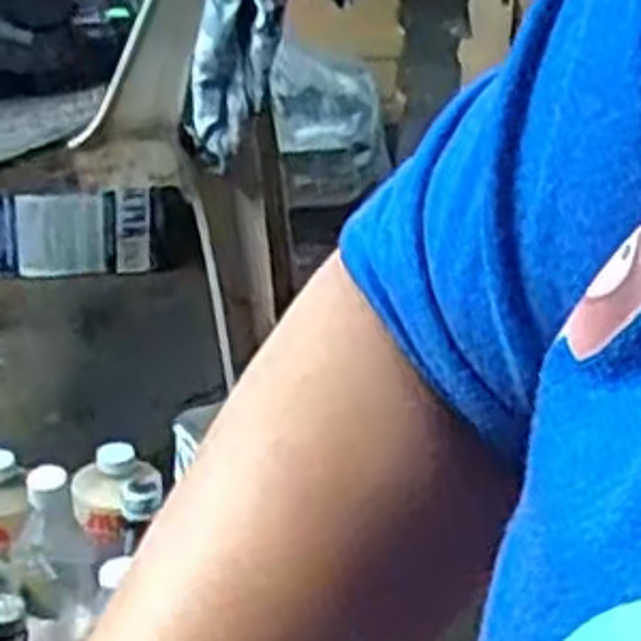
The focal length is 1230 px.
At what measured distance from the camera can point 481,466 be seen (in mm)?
328

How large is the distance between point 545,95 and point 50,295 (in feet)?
4.630

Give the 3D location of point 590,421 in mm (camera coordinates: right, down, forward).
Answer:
(45, 17, 200)

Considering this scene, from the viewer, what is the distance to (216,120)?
1058mm

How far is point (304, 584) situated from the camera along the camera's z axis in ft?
0.989

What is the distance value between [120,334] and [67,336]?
6.6cm

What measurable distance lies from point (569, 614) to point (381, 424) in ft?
0.475

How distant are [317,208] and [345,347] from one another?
4.582 ft

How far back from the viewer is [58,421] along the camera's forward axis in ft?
4.473

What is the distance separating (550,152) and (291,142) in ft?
4.799

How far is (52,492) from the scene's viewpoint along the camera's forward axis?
3.158ft

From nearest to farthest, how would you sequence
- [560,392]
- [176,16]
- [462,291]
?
[560,392] → [462,291] → [176,16]

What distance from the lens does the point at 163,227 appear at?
1670mm

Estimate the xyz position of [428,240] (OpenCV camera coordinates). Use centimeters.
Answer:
(2.7, -2.0, 31.1)

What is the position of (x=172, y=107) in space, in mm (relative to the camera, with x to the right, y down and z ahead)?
(-121, -174, 1012)

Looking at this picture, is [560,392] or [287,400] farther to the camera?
[287,400]

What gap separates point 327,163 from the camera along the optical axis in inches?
66.98

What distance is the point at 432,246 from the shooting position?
0.308 m

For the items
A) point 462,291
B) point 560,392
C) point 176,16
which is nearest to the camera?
point 560,392

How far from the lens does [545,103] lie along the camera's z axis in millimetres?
263

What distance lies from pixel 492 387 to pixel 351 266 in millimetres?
58

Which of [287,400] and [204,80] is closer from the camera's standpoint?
[287,400]
